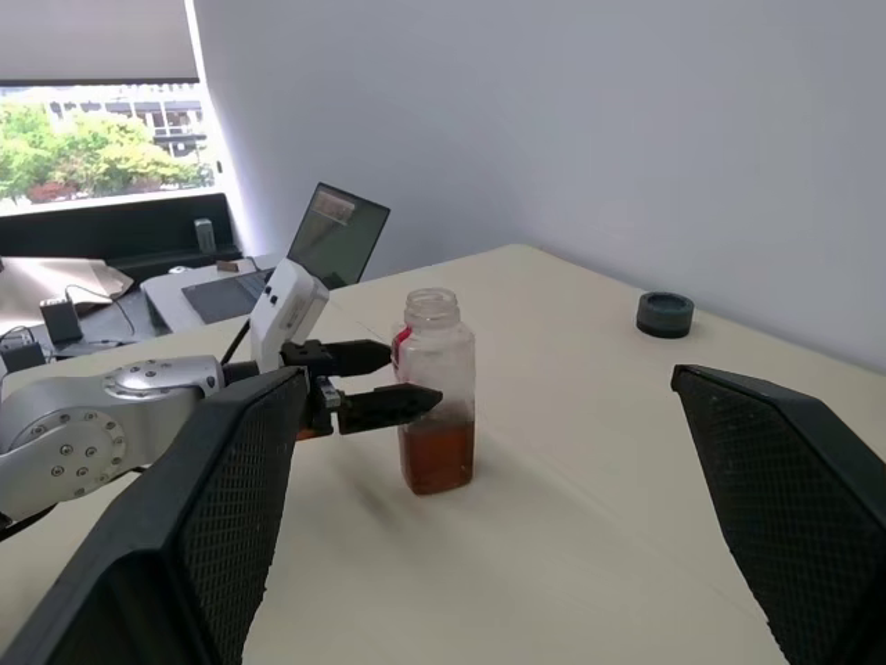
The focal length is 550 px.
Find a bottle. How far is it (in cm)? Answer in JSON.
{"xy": [432, 347], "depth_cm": 35.7}
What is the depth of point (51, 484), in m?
0.268
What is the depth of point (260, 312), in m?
0.315
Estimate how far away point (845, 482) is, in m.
0.062
